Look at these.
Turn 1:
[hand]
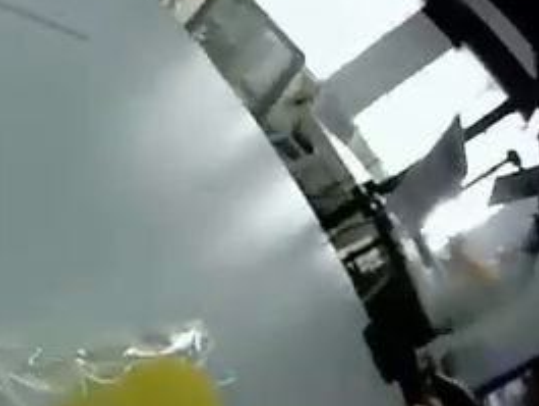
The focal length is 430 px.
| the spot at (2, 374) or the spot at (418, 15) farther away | The spot at (418, 15) |
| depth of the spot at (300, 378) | 36 cm |
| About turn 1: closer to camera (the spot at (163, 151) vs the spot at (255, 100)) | The spot at (163, 151) |
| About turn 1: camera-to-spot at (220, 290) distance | 33 cm |
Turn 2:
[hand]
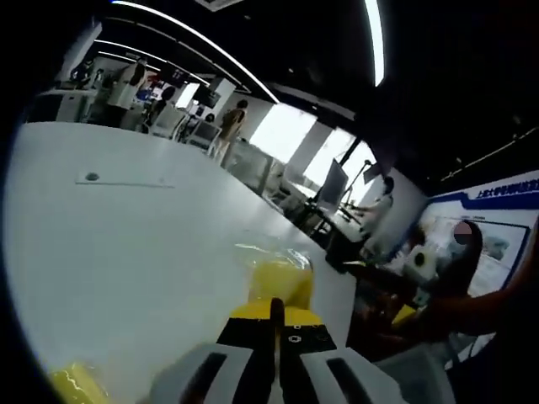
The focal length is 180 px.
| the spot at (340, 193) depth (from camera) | 99 cm |
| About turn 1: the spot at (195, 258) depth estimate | 32 cm |
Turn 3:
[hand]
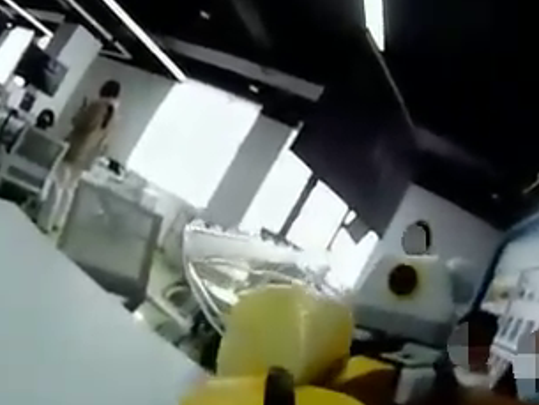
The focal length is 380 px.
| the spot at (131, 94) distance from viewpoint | 561 cm |
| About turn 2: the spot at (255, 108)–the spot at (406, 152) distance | 461 cm |
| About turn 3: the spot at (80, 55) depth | 522 cm |
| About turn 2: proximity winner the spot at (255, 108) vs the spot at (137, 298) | The spot at (137, 298) |
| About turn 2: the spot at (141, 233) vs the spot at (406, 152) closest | The spot at (141, 233) |
